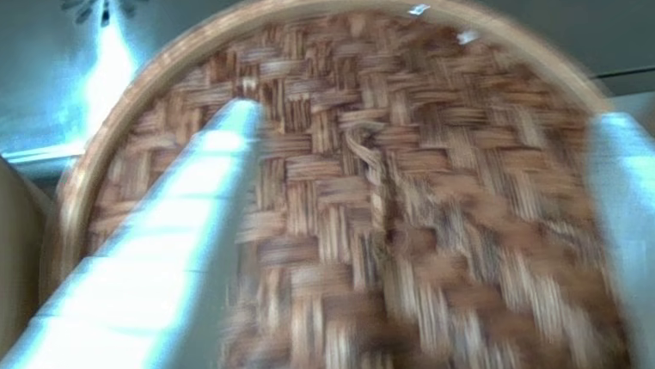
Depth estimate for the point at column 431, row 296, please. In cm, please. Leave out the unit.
25
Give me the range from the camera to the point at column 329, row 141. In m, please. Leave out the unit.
0.28
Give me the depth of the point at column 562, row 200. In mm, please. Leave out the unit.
268
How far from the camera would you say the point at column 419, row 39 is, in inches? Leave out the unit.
12
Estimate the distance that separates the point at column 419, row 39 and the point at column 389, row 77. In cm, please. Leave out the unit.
3
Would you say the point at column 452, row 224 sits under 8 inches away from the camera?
No.
